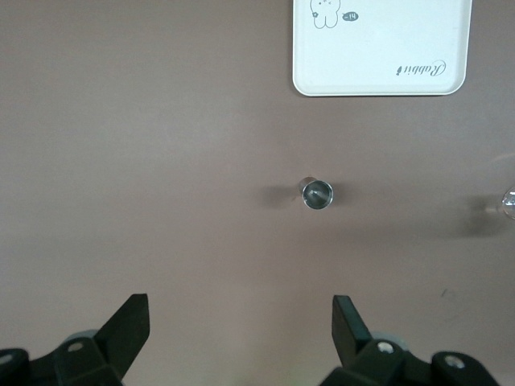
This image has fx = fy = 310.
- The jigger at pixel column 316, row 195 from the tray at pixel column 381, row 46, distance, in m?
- Taking depth into account, the jigger and the tray are 0.307m apart.
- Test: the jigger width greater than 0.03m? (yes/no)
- yes
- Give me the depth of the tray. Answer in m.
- The tray sits 0.563m from the camera.
